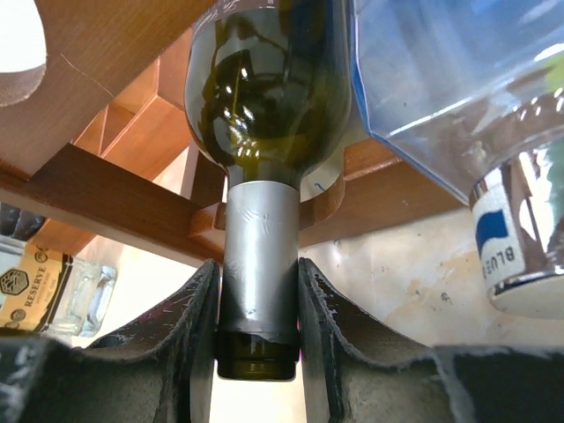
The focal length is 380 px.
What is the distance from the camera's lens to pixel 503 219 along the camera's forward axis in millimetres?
64

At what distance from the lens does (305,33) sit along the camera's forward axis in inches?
4.69

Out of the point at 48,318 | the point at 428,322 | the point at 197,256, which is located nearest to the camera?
the point at 428,322

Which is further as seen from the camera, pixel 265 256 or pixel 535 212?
pixel 265 256

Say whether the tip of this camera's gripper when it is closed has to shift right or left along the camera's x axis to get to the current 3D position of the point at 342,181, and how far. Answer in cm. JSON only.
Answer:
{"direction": "right", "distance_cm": 3.0}

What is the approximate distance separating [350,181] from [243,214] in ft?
0.13

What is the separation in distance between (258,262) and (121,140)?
9.49 inches

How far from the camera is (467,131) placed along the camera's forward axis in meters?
0.08

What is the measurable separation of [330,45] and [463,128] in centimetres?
6.6

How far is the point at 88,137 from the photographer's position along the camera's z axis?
1.317 feet

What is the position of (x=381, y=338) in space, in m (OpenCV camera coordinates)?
(0.019, 0.025, 0.074)

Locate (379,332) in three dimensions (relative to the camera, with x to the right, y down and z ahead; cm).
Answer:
(2.0, 2.5, 7.8)

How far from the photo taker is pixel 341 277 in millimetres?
171

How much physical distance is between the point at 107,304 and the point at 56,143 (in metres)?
0.24

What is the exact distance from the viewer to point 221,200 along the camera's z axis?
8.31 inches

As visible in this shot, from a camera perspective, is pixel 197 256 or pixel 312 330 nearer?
pixel 312 330

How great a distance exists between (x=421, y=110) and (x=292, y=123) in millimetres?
52

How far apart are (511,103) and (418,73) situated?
0.060 feet

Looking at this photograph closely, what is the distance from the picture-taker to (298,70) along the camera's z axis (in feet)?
0.39

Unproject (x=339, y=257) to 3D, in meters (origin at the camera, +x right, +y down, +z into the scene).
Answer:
(0.026, 0.021, 0.175)

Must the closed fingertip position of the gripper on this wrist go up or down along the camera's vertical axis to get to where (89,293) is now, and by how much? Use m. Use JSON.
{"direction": "down", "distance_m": 0.046}

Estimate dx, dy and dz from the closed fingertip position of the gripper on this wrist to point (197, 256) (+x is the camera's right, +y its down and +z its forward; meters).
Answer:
(-0.034, 0.001, 0.041)

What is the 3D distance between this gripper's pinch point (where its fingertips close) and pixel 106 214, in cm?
7.0

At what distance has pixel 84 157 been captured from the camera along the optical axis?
156 mm

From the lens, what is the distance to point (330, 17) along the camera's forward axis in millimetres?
128

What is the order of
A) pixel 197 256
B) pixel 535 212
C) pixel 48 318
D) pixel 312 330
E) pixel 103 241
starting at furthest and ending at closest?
1. pixel 103 241
2. pixel 48 318
3. pixel 197 256
4. pixel 312 330
5. pixel 535 212

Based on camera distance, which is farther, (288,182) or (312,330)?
(288,182)
